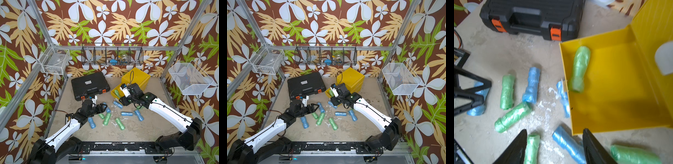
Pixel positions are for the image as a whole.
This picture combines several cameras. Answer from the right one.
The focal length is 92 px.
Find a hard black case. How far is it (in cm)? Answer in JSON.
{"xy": [531, 14], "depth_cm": 32.0}
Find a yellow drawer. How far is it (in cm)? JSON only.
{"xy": [615, 99], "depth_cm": 22.4}
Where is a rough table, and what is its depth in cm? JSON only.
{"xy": [509, 49], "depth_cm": 37.5}
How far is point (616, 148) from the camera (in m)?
0.242
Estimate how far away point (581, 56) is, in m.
0.223
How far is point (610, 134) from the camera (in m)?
0.273
